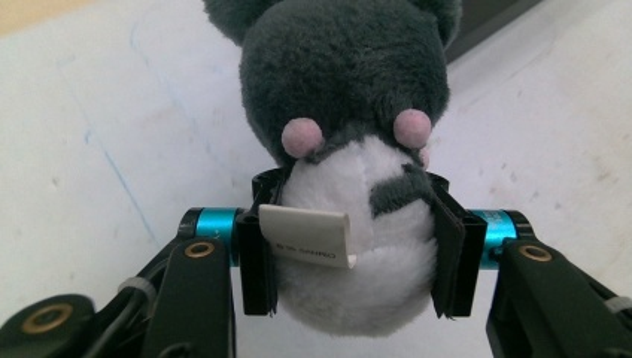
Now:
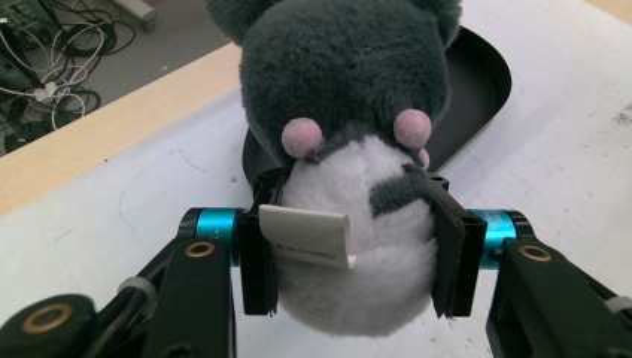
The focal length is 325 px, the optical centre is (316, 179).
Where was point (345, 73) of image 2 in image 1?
moved
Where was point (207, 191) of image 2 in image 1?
hidden
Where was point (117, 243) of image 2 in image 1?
[128, 73]
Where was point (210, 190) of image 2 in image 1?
hidden
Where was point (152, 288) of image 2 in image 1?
on the gripper
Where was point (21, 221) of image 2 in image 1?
[19, 44]
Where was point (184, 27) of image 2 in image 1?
out of view
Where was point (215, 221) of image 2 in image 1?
on the gripper
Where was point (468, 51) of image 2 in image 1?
out of view
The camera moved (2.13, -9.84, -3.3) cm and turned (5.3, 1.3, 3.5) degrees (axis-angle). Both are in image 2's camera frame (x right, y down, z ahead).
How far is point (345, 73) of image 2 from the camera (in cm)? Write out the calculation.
Match in image 1: it moved, so can't triangulate
Depth ≈ 6.9 cm
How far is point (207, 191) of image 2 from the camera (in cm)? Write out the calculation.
Match in image 1: hidden, so can't triangulate
Depth ≈ 28.8 cm
